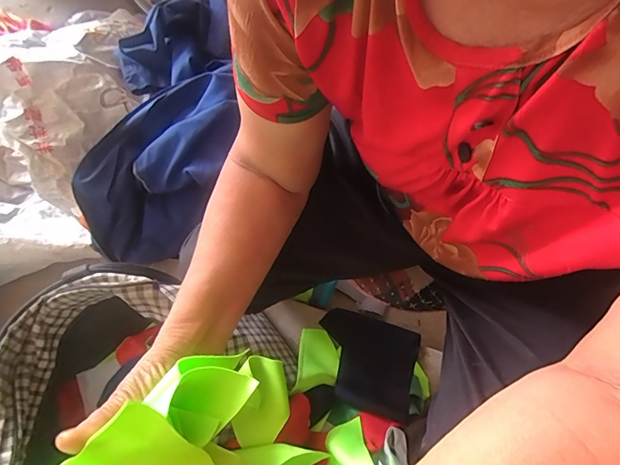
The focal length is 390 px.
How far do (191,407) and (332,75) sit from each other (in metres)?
0.248

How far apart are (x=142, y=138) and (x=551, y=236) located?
625 millimetres

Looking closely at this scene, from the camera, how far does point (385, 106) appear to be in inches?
10.04

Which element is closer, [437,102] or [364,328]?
[437,102]

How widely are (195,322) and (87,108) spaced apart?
52.3 centimetres

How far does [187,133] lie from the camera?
24.94 inches

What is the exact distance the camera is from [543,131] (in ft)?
0.636

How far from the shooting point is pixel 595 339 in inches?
8.62

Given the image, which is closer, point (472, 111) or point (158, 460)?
point (472, 111)

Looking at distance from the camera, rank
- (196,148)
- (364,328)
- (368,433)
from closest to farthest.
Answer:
(368,433), (196,148), (364,328)

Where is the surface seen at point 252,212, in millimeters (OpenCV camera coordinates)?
(-55, -19, 382)

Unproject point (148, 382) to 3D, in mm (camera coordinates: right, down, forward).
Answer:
(-119, 112, 299)

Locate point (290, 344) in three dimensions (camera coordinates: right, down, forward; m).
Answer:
(-0.033, 0.195, 0.684)

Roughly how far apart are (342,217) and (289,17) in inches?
9.54

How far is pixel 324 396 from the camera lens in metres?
0.608

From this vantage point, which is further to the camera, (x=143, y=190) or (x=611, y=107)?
(x=143, y=190)

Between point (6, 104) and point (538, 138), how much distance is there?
75.6cm

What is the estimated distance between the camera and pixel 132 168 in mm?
666

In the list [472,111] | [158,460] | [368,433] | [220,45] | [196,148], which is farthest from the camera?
[220,45]

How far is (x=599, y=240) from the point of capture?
20.4 cm

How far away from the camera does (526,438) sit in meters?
0.184

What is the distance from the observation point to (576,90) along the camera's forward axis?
0.170 meters

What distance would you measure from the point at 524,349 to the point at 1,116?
0.773m
